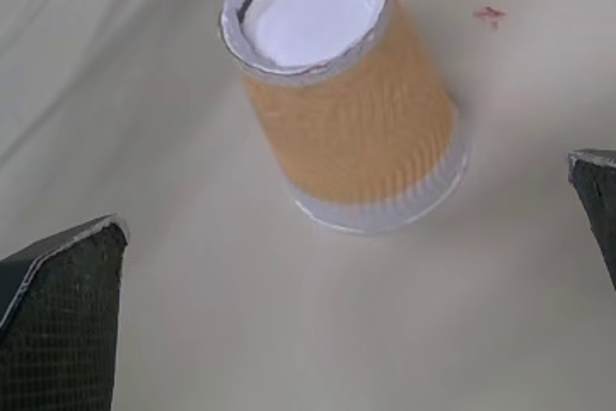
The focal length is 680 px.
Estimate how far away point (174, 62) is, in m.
0.33
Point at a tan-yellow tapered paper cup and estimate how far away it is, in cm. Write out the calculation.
Position in the image: (357, 118)
Edge pixels: (261, 126), (423, 50)
Span in the image = sqrt((423 - 261)**2 + (126 - 50)**2) = 179 px
Physical span ~ 5.6 cm
Distance from the camera = focal length * physical span / span in the image = 680 * 5.6 / 179 = 21.3 cm
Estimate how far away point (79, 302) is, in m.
0.08
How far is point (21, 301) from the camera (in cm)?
7.1
